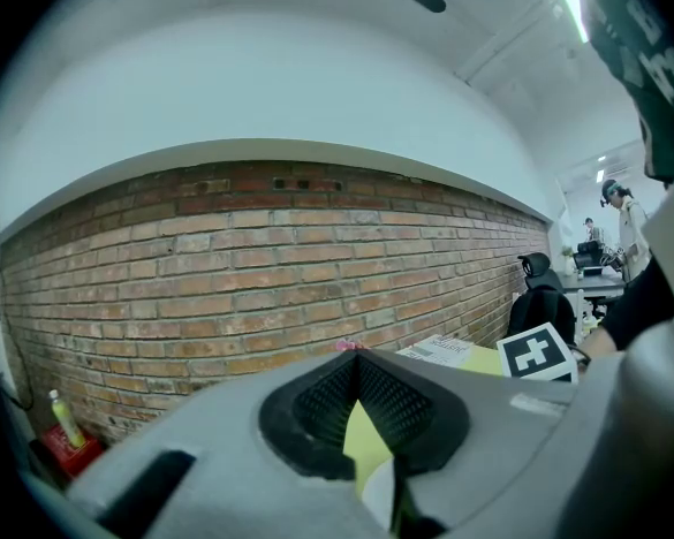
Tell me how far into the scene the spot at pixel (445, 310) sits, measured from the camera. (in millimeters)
approximately 650 mm

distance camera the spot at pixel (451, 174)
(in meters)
approximately 0.58 m

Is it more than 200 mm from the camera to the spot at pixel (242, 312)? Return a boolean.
true

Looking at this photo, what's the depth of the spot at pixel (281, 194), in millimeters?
approximately 504 mm

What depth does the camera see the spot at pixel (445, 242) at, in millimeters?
approximately 687 mm

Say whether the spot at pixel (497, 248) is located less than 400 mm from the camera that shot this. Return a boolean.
false

